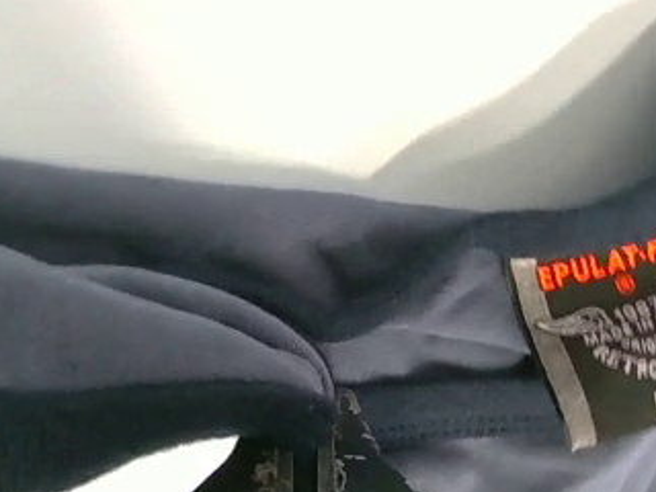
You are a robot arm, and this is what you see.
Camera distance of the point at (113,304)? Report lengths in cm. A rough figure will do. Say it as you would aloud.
eleven centimetres
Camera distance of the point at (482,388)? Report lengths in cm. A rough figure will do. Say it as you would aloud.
fifteen centimetres
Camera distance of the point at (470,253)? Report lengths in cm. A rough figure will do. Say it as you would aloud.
fifteen centimetres
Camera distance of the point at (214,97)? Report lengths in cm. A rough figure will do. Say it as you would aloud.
thirteen centimetres
